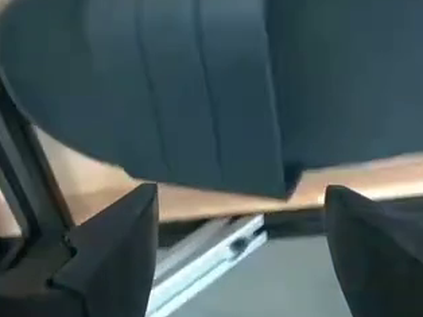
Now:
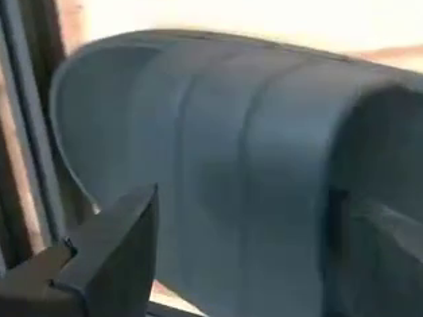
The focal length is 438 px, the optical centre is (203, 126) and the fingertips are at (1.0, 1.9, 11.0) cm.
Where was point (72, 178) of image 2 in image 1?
[30, 131]
